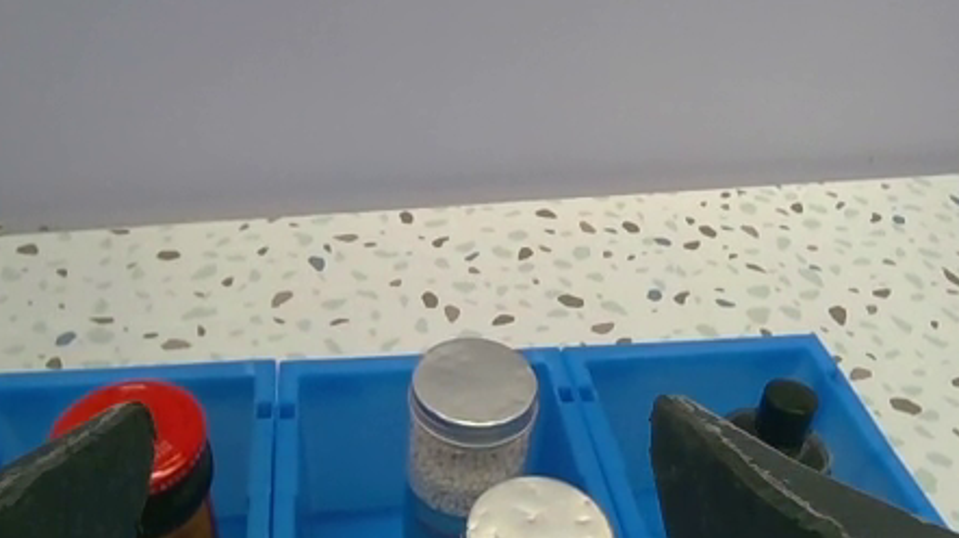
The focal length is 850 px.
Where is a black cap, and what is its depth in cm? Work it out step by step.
Position in the image: (786, 411)
Endpoints: (758, 406), (809, 423)
Apparent size = sqrt((809 - 758)^2 + (423 - 406)^2) = 54 px
True size ≈ 2.4 cm
Depth = focal length * true size / apparent size = 850 * 2.4 / 54 = 37.8 cm
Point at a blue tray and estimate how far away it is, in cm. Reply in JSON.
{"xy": [9, 411], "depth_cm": 42.4}
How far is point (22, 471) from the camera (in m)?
0.11
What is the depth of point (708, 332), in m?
0.66
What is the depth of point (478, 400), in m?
0.37
